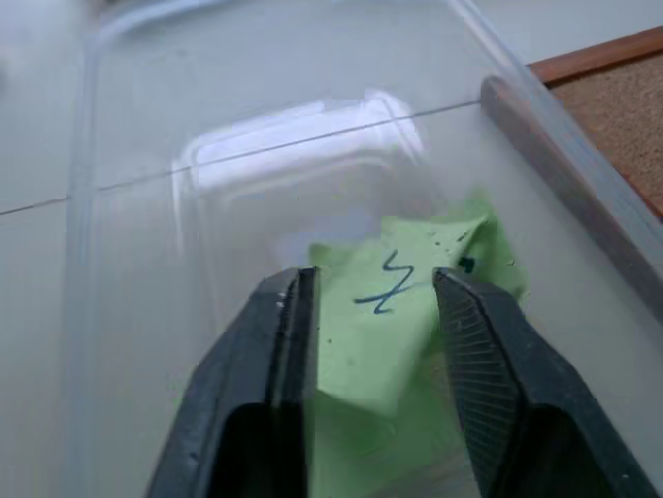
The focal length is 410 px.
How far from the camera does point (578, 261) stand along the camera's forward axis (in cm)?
14.0

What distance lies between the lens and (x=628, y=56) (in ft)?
0.615

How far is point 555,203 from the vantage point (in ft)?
0.503

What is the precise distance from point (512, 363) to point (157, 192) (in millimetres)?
177

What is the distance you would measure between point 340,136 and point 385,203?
4.7 cm

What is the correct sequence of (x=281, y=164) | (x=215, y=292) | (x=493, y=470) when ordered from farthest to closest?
(x=281, y=164)
(x=215, y=292)
(x=493, y=470)

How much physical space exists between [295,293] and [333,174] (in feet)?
0.368

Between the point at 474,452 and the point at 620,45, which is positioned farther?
the point at 620,45

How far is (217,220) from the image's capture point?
0.178 meters

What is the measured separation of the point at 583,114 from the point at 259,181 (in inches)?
5.78

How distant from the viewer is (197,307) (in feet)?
0.516

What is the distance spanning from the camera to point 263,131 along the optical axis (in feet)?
0.658

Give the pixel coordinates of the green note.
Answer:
[399,311]

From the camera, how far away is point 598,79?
7.31 inches

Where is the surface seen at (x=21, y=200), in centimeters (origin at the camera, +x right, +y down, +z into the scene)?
(-15.7, -2.5, 20.3)

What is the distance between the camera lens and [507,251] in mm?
146

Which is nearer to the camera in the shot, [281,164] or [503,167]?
[503,167]

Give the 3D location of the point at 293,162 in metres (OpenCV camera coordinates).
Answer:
(-0.017, -0.041, 0.188)
